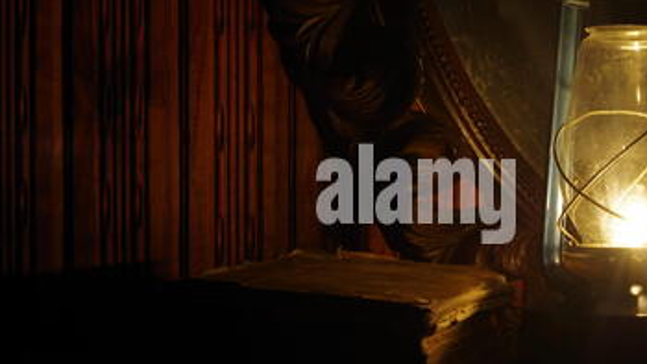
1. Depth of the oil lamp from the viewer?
About 41.9 inches from the camera.
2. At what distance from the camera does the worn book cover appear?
37.1 inches from the camera.
